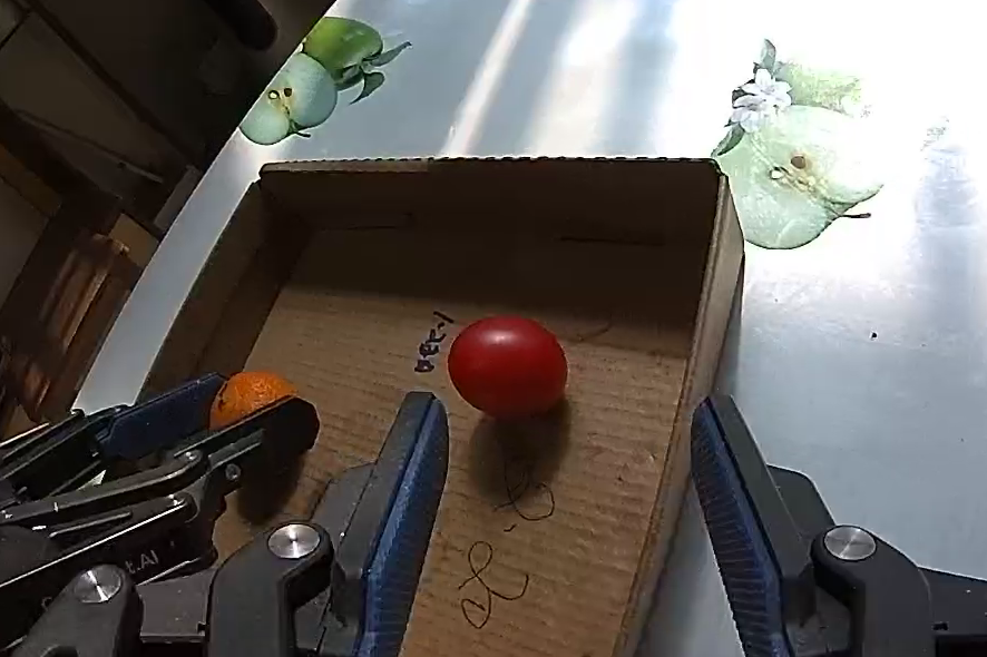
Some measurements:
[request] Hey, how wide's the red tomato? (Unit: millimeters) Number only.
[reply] 33
